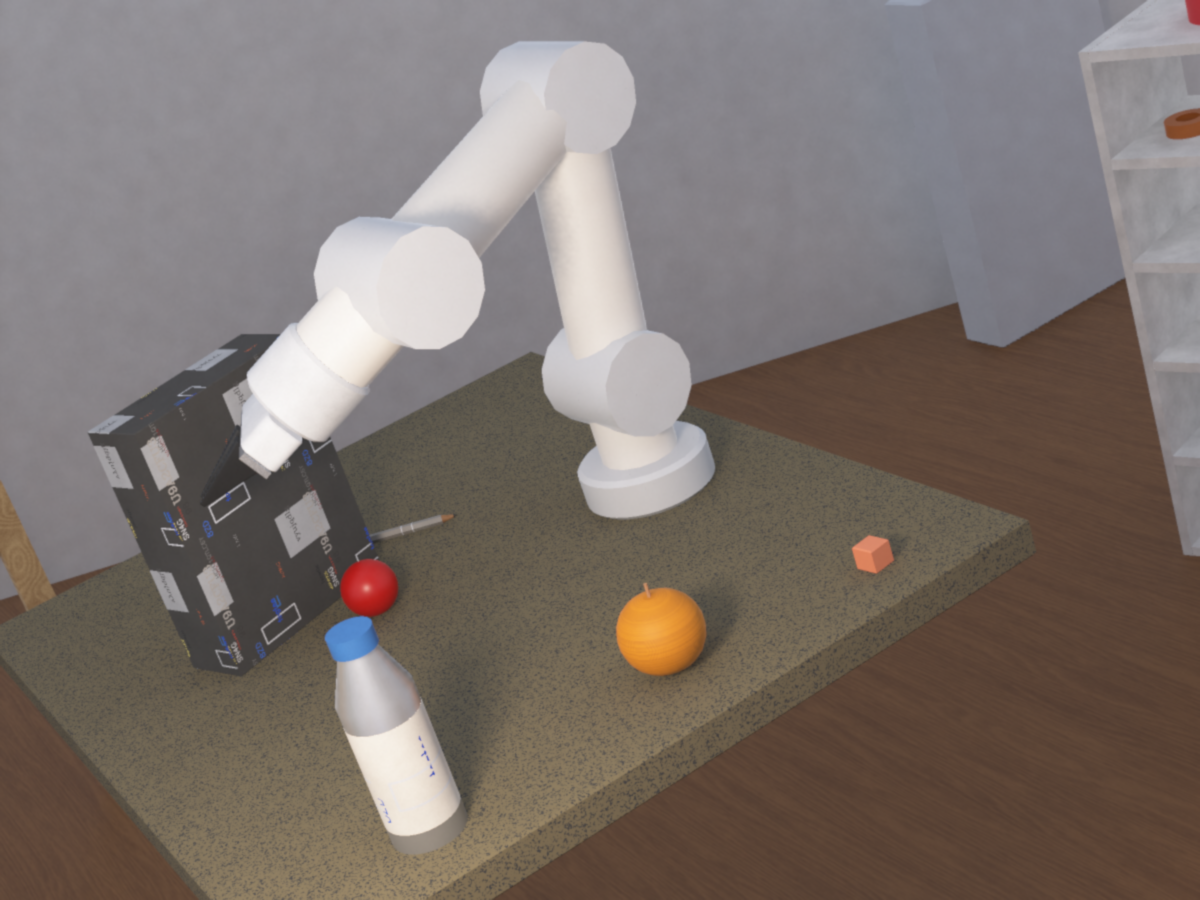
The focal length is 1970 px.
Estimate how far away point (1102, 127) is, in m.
2.615
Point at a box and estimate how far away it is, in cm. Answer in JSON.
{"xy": [244, 539], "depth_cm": 152.7}
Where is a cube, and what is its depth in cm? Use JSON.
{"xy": [873, 554], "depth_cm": 136.9}
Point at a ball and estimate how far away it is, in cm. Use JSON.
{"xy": [369, 587], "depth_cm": 152.8}
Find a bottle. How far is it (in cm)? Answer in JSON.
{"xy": [394, 741], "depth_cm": 120.0}
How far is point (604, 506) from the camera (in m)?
1.575
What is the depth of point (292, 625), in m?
1.566
